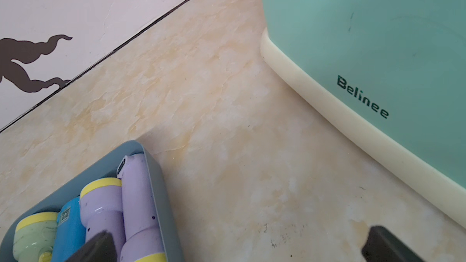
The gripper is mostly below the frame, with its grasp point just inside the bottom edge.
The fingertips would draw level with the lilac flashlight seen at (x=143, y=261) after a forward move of 0.07 metres.
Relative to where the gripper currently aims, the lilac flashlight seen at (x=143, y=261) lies 0.08 metres to the left and 0.12 metres down.
